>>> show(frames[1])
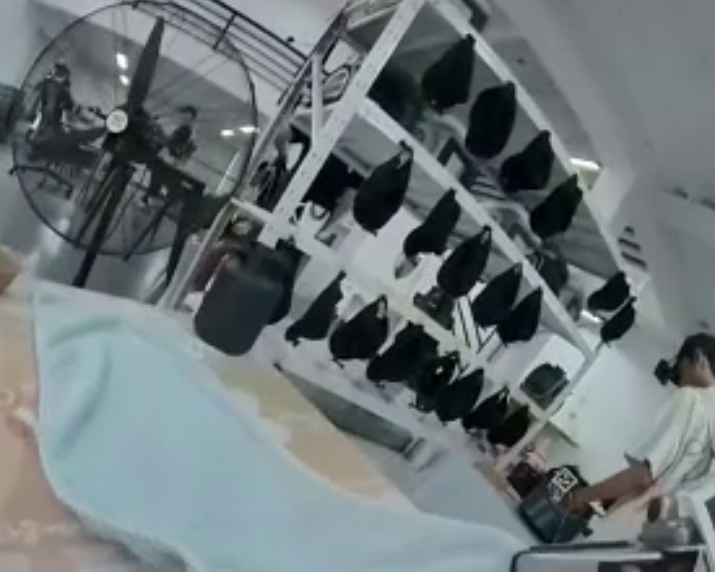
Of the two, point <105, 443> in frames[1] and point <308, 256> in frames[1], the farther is point <308, 256> in frames[1].
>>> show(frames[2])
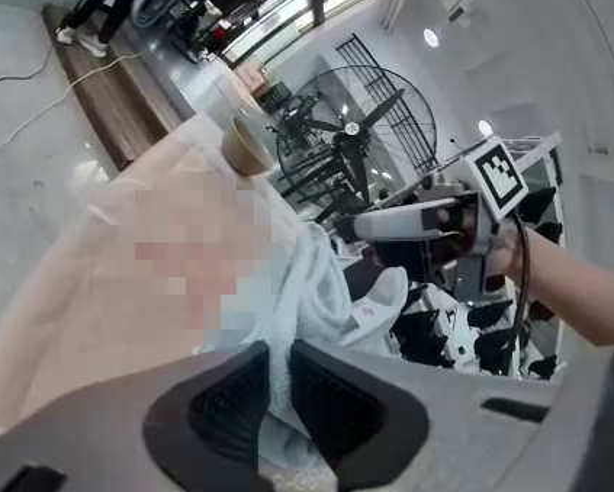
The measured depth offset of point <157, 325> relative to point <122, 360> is 3.0 centimetres.
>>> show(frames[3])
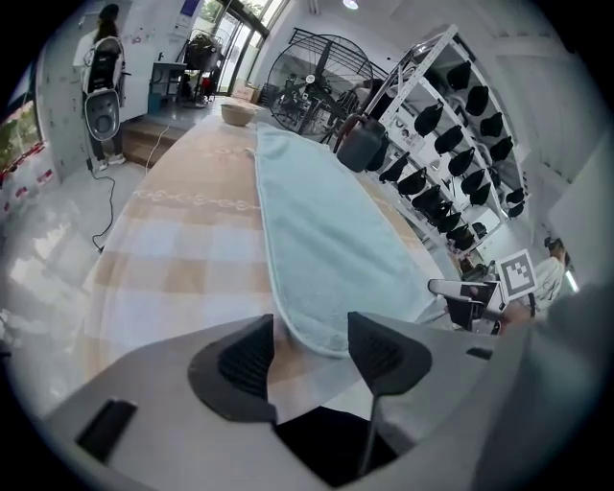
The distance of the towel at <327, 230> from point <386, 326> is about 16.2 centimetres.
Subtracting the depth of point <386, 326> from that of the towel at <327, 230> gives 15.0 centimetres.
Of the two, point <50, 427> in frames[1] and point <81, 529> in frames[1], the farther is point <50, 427> in frames[1].
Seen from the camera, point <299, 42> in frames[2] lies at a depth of 437.3 centimetres.
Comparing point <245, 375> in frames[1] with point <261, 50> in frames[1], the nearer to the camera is point <245, 375> in frames[1].
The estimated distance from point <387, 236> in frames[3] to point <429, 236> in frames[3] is 145.4 centimetres.
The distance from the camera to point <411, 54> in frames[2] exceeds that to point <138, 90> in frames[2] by 373.2 centimetres.
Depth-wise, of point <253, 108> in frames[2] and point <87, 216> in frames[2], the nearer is point <87, 216> in frames[2].
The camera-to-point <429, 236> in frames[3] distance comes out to 126.0 centimetres.
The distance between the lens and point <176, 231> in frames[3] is 11.1 centimetres.
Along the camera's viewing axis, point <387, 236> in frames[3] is 30.2 centimetres out.
